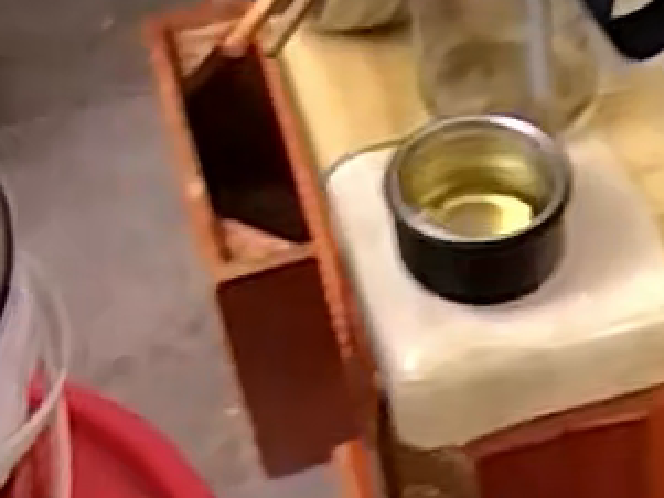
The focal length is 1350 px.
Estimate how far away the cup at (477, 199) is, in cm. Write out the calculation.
Edge pixels: (477, 115), (477, 306)
Real size ≈ 7.3 cm
Apparent size = 306 - 115 = 191 px
Distance from the camera = focal length × real size / apparent size = 1350 × 7.3 / 191 = 51.6 cm
